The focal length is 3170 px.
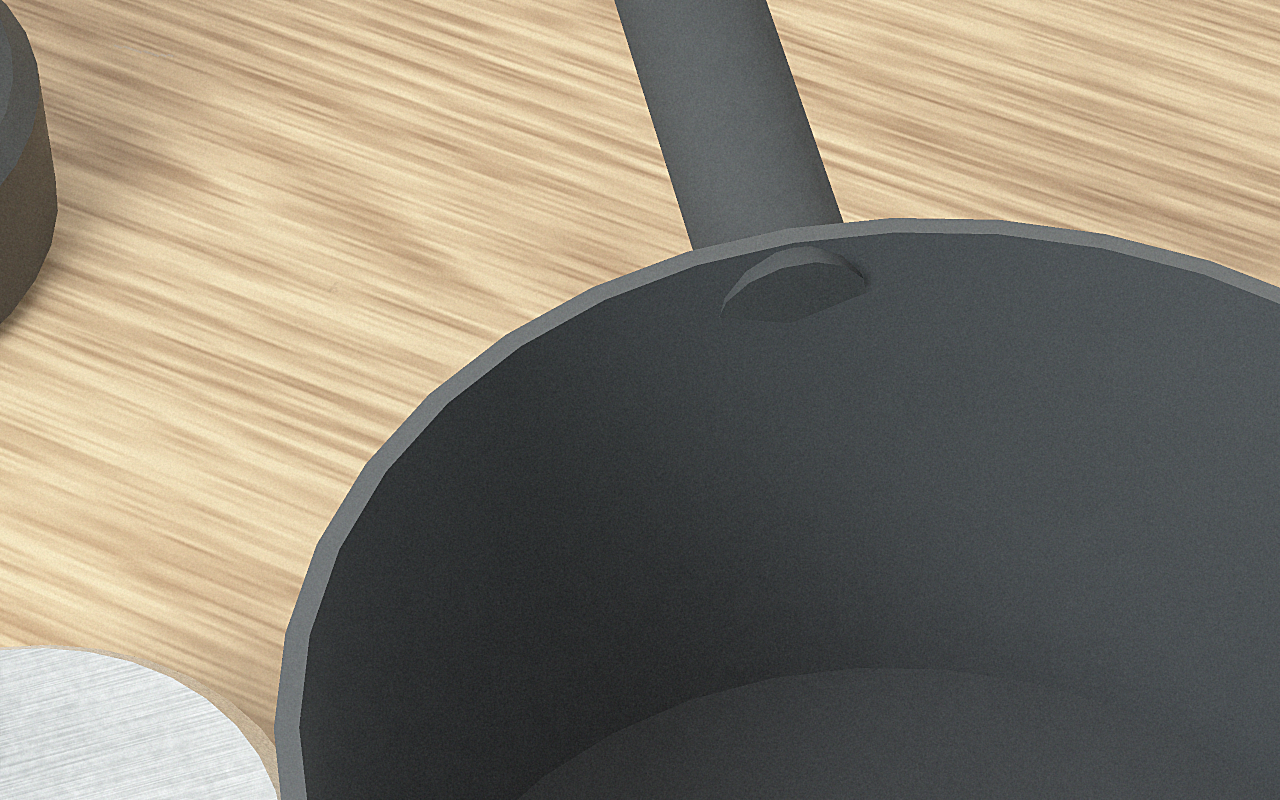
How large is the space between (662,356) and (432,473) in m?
0.042

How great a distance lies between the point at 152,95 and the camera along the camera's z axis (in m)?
0.604

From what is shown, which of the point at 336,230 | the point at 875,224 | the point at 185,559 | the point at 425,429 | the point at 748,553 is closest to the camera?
the point at 425,429

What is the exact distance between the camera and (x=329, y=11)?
62.2 centimetres

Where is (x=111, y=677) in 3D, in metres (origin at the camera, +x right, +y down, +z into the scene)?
(-0.076, 0.040, 0.458)

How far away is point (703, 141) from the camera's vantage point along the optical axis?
1.475ft

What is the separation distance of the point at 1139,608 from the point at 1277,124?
154 millimetres

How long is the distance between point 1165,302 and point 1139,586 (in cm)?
5.7

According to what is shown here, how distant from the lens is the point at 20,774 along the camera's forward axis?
1.463ft

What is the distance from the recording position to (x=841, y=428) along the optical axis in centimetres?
46.3

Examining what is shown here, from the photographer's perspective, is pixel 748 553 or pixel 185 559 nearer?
pixel 748 553

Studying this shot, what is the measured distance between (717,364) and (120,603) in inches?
4.82

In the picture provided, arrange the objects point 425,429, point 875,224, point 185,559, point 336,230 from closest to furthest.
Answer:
point 425,429
point 875,224
point 185,559
point 336,230

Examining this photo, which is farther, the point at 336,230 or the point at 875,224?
the point at 336,230

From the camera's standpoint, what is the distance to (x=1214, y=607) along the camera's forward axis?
1.546ft

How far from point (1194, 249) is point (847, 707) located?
0.130 metres

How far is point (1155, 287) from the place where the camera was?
43.8cm

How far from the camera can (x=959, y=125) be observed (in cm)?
60.0

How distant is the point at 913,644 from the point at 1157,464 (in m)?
0.058

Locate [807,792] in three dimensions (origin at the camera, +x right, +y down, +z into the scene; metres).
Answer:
(0.026, 0.060, 0.484)

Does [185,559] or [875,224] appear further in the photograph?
[185,559]

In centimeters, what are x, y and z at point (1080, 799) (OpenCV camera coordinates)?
(6.7, 6.1, 48.4)

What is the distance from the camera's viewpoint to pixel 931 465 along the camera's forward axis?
470 millimetres
